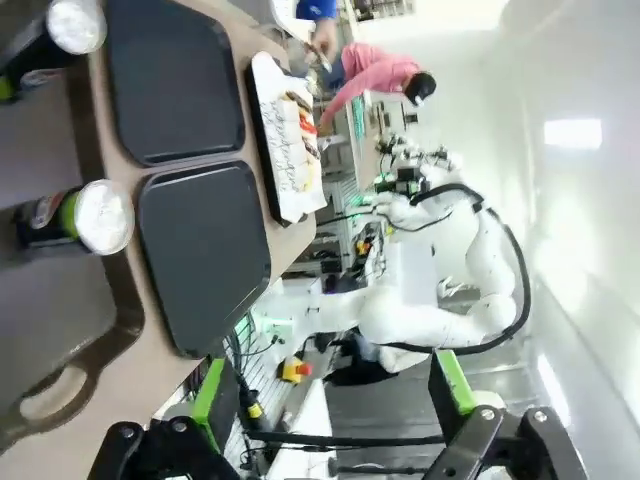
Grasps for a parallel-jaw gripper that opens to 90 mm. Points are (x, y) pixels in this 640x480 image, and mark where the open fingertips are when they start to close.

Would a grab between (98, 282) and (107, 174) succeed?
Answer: Yes

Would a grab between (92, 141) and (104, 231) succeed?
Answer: No

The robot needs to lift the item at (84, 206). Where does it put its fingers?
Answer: [[73, 174], [93, 269]]

